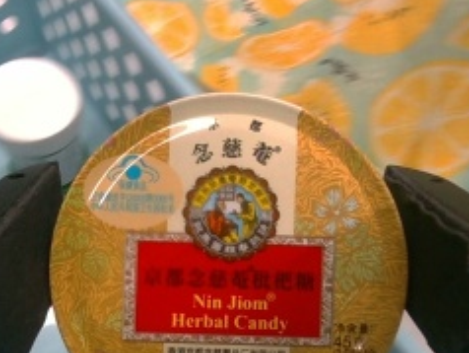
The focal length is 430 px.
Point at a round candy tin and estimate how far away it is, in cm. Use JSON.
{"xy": [229, 245], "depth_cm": 7.4}
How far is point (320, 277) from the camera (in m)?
0.074
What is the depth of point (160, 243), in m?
0.074
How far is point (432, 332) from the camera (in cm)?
7.6
